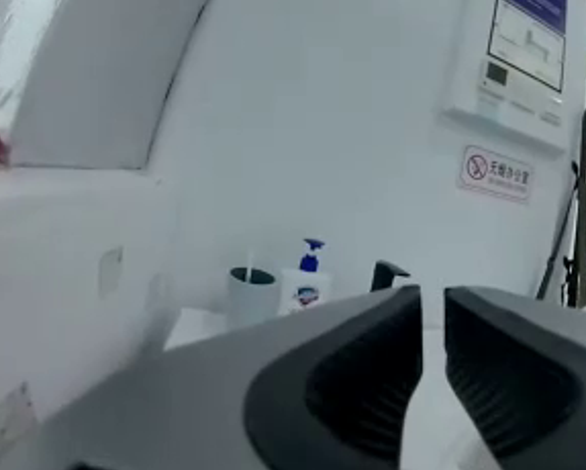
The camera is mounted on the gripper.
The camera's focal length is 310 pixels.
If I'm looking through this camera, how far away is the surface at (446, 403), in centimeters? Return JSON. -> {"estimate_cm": 54.7}
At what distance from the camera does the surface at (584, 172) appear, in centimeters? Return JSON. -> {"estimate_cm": 60.1}
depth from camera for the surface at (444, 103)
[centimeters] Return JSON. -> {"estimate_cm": 63.9}
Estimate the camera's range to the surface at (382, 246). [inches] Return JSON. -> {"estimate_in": 27.6}
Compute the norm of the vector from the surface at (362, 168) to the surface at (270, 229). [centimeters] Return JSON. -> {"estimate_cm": 23.4}
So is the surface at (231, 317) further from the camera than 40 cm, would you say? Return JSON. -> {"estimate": true}
